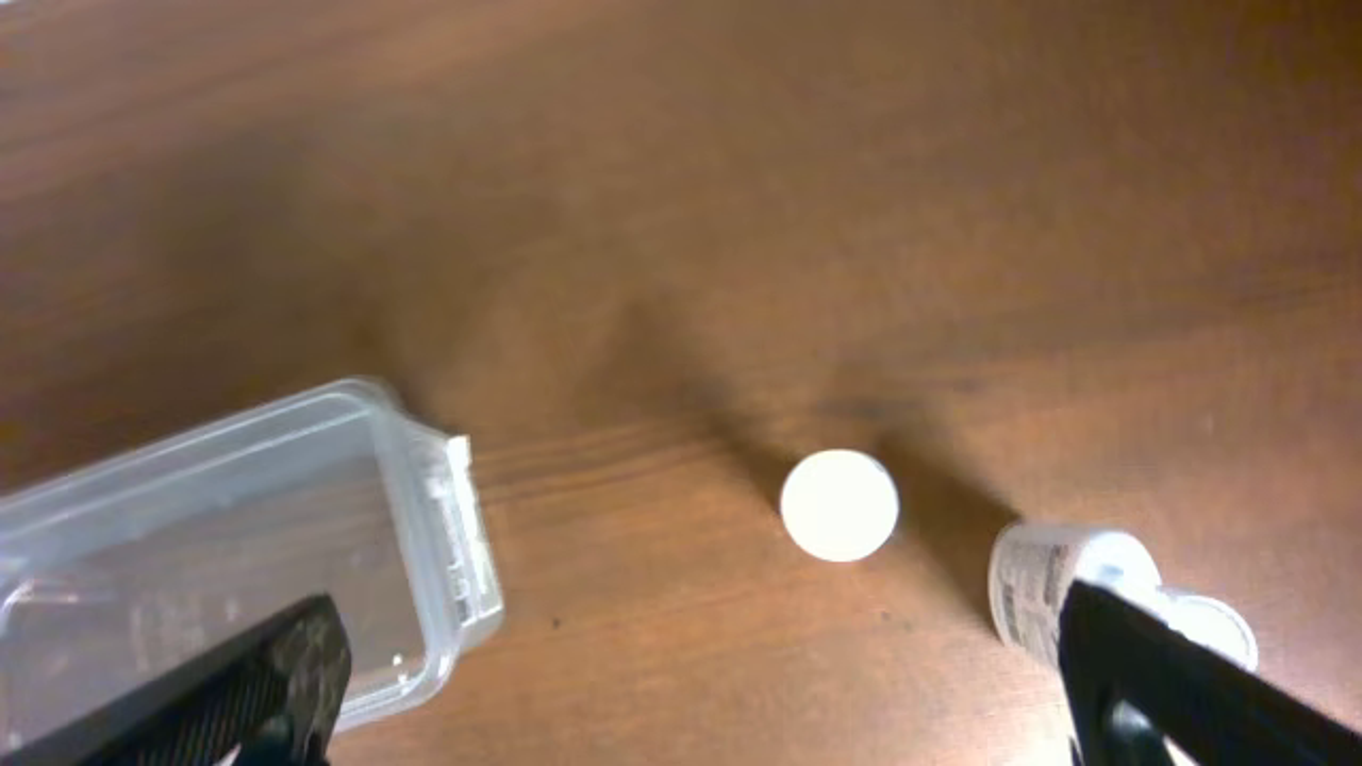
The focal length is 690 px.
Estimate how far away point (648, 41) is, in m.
0.41
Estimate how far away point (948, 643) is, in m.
0.33
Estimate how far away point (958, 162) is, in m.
0.38
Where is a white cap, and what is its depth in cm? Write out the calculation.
Position in the image: (839, 496)
Edges: (782, 505), (897, 505)
Span in pixels = 897 - 782 = 115 px
Real span ~ 3.6 cm
Depth = focal length * real span / span in pixels = 690 * 3.6 / 115 = 21.6 cm
